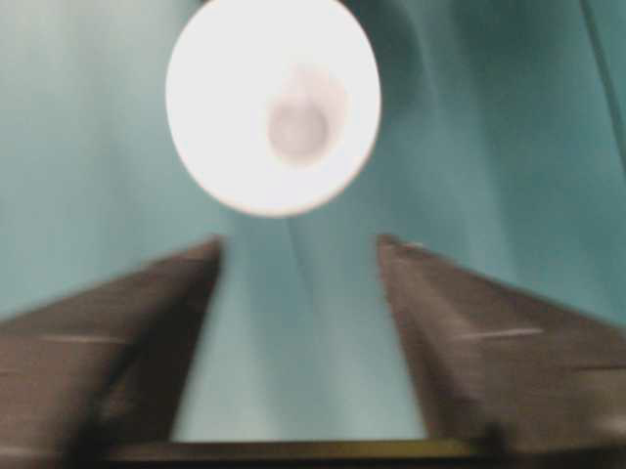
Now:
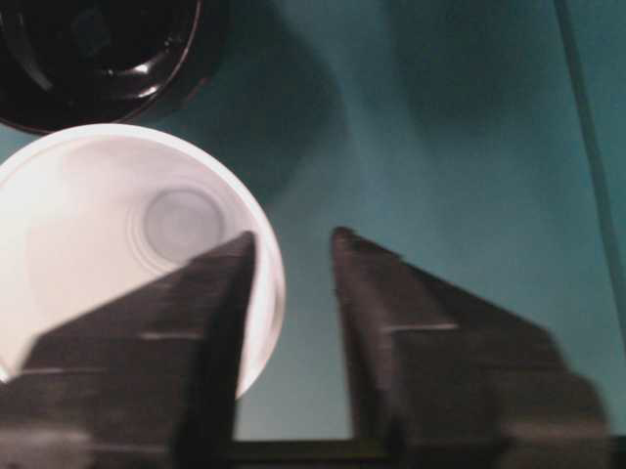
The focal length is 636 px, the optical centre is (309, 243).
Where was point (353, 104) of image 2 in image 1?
[432, 64]
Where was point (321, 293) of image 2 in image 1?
[401, 207]
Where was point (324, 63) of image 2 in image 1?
[412, 35]
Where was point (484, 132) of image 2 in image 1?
[530, 87]
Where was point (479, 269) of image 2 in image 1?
[527, 192]
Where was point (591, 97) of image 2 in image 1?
[611, 63]
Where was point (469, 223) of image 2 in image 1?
[518, 155]
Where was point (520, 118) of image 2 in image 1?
[558, 77]
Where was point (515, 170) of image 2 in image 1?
[554, 116]
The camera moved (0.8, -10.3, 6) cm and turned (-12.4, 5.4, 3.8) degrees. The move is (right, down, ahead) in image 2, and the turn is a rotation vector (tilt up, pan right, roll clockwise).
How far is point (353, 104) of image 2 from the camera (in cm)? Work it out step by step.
Match in image 1: (432, 64)
Lens distortion: small
Corrected for the turn = (432, 64) rotated by (12.4, -5.4, -3.8) degrees = (361, -100)
Disparity in y = -100 - 104 = -204 px
Pixels from centre = -100 - 243 = -343 px
Depth = (focal length * move down - pixels from centre * move ahead) / disparity = (636 * (-10.3) - (-343) * 6) / (-204) = (-6550.8 - (-2058)) / (-204) = -4492.8 / (-204) = 22.0 cm
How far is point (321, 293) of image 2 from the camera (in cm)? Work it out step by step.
Match in image 1: (401, 207)
Lens distortion: small
Corrected for the turn = (401, 207) rotated by (12.4, -5.4, -3.8) degrees = (335, 62)
Disparity in y = 62 - 293 = -231 px
Pixels from centre = 62 - 243 = -181 px
Depth = (focal length * move down - pixels from centre * move ahead) / disparity = (636 * (-10.3) - (-181) * 6) / (-231) = (-6550.8 - (-1086)) / (-231) = -5464.8 / (-231) = 23.7 cm
